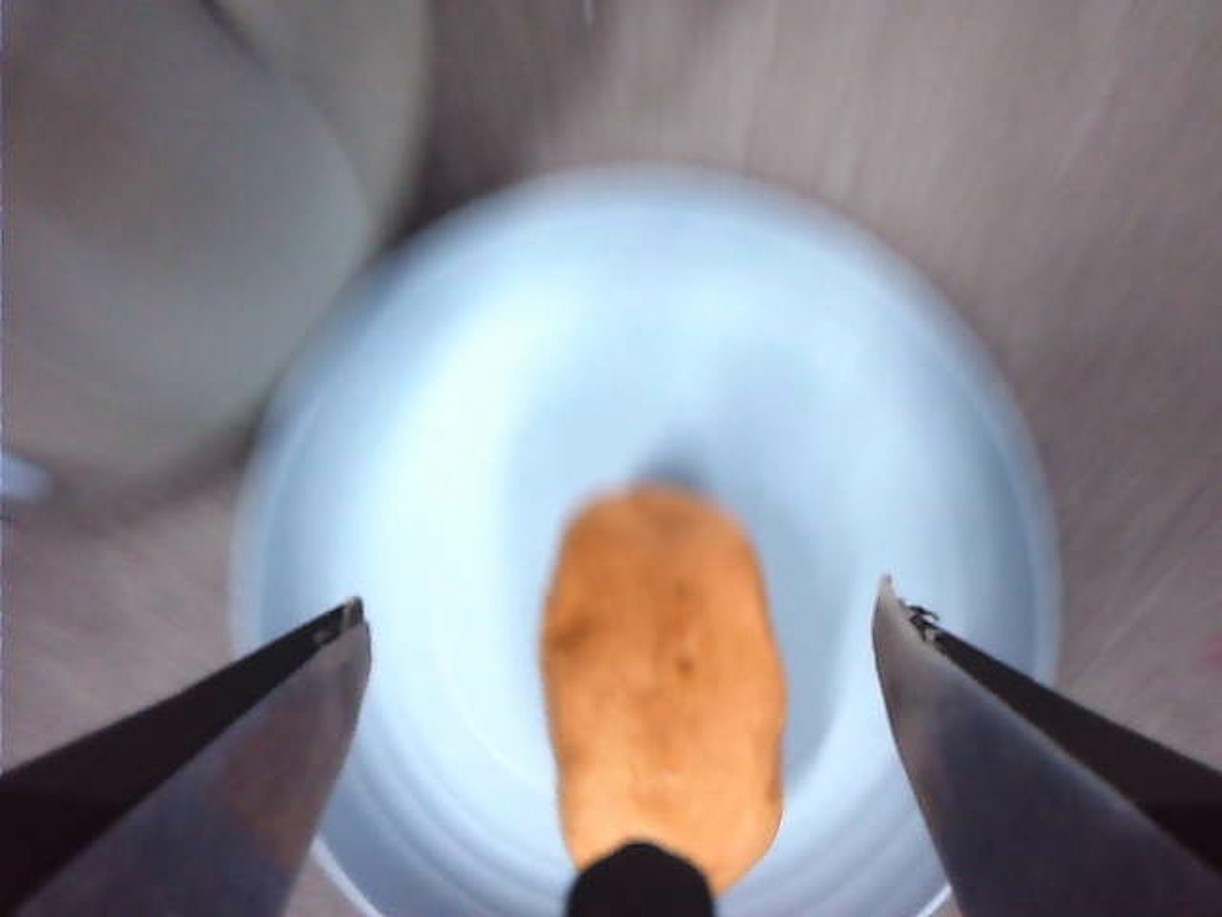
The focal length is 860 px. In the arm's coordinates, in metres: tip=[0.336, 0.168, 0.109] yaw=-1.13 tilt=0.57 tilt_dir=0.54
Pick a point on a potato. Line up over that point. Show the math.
Potato: at (663, 690)
Where the gripper would land: (636, 624)
Offset right in the picture ~ 0.006 m
Offset up in the picture ~ -0.013 m
Picture right, in the arm's axes = (cos(yaw), sin(yaw)) = (cos(-1.13), sin(-1.13)) = (0.427, -0.904)
Picture up, in the arm's axes = (-sin(yaw), cos(yaw)) = (0.904, 0.427)
Move = offset right * picture right + offset up * picture up = 0.006 * (0.427, -0.904) + (-0.013) * (0.904, 0.427) = (-0.009, -0.011) m
New position = tip + move = (0.336, 0.168) + (-0.009, -0.011) = (0.327, 0.157) m
Length of the move = sqrt((-0.009)**2 + (-0.011)**2) = 0.014 m
Lined up before the move (within 0.02 m)? 0.014 < 0.02, so yes
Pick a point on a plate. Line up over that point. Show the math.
Plate: at (480, 480)
Where the gripper would land: (636, 624)
Offset right in the picture ~ -0.045 m
Offset up in the picture ~ 0.039 m
Picture right, in the arm's axes = (cos(yaw), sin(yaw)) = (cos(-1.13), sin(-1.13)) = (0.427, -0.904)
Picture up, in the arm's axes = (-sin(yaw), cos(yaw)) = (0.904, 0.427)
Move = offset right * picture right + offset up * picture up = -0.045 * (0.427, -0.904) + 0.039 * (0.904, 0.427) = (0.016, 0.057) m
New position = tip + move = (0.336, 0.168) + (0.016, 0.057) = (0.352, 0.225) m
Length of the move = sqrt(0.016**2 + 0.057**2) = 0.059 m
Lined up before the move (within 0.02 m)? 0.059 >= 0.02, so no
